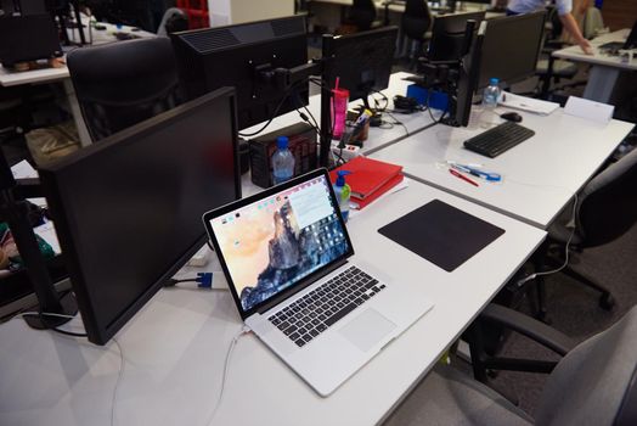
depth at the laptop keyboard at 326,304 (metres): 1.19
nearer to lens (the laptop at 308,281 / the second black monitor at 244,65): laptop
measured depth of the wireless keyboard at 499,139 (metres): 2.06
